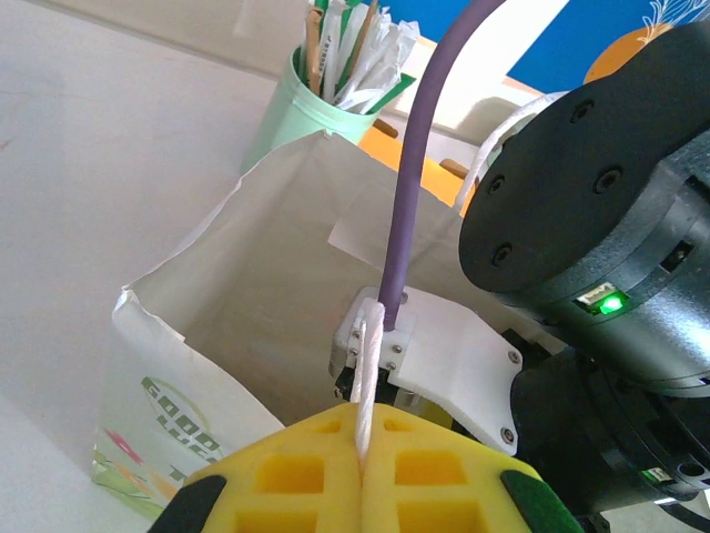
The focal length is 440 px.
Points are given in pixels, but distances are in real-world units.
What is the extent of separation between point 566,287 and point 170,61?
617 mm

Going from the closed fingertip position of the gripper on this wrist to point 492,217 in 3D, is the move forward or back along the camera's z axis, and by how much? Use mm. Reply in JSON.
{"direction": "forward", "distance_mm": 21}

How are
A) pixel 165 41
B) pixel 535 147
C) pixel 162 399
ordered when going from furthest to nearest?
pixel 165 41, pixel 162 399, pixel 535 147

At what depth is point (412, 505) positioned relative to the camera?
0.192 ft

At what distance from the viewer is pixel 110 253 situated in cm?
38.4

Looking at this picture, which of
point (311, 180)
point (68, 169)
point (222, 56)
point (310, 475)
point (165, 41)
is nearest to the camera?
point (310, 475)

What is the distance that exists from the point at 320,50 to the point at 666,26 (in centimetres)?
70.9

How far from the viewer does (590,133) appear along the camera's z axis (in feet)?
0.311

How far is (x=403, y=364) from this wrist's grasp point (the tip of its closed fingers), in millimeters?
64

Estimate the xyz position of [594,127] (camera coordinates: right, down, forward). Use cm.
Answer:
(5.3, -3.1, 9.5)

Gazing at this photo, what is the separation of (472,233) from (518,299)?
30 mm

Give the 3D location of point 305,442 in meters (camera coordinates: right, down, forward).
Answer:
(-0.009, 0.030, 0.074)

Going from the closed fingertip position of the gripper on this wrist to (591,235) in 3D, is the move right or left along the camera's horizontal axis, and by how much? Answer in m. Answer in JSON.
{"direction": "right", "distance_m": 0.043}

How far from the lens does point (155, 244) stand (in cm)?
41.1

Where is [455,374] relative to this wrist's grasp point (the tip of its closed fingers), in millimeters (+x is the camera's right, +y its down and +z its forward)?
(35, 5, 67)

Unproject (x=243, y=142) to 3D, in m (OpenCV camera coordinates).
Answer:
(-0.141, -0.154, 0.545)

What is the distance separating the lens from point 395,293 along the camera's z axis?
143mm

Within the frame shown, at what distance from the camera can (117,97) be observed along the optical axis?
0.486m

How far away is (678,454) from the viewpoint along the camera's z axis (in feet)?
0.422

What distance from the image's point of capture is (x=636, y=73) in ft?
0.300

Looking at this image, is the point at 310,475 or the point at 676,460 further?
the point at 676,460

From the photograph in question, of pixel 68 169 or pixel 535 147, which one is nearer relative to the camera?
pixel 535 147

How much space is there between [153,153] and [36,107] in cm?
11.3

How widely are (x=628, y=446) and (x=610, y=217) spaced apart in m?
0.093

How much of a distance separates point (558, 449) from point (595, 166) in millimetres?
105

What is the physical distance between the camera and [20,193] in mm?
374

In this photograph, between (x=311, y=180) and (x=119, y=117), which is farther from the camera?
(x=119, y=117)
